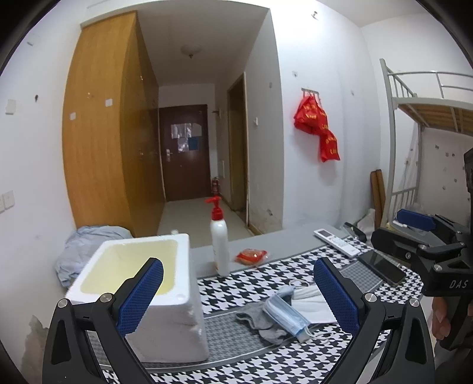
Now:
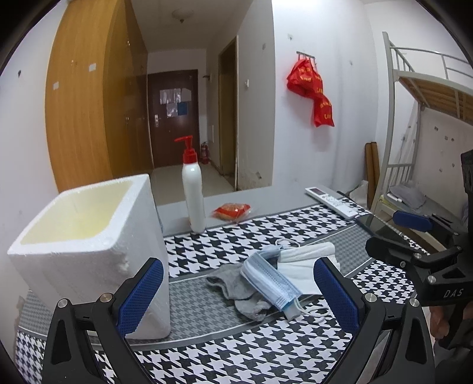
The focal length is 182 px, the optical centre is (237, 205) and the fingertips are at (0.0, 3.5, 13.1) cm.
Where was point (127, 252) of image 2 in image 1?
[192, 303]
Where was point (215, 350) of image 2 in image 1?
[245, 367]
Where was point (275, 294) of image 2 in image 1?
[290, 324]
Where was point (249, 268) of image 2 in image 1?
[270, 305]
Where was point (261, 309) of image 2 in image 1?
[280, 335]
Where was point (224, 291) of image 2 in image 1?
[251, 323]
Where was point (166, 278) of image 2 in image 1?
[201, 313]
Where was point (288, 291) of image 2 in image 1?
[300, 321]
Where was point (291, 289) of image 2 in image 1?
[302, 320]
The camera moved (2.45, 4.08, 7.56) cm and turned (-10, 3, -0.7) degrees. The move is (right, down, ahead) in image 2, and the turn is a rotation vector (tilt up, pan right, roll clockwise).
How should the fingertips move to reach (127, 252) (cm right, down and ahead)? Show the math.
Same point in image 1: (192, 303)
Lens distortion: too large to triangulate
Depth ≈ 12.3 cm
Right of the camera ≈ -8.8 cm
Down from the camera ≈ 3.8 cm
From the fingertips = (right, down, depth) - fingertips = (-8.8, 3.8, 12.3) - (0.0, 3.5, 13.1) = (-8.8, 0.3, -0.8) cm
Between the fingers? no
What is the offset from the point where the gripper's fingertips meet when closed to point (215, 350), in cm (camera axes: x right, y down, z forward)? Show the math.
Same point in image 1: (245, 367)
Lens distortion: too large to triangulate
Depth ≈ 16.7 cm
Right of the camera ≈ -2.7 cm
Down from the camera ≈ 17.6 cm
From the fingertips = (right, down, depth) - fingertips = (-2.7, 17.6, 16.7) - (0.0, 3.5, 13.1) = (-2.7, 14.1, 3.6) cm
Between the fingers? no
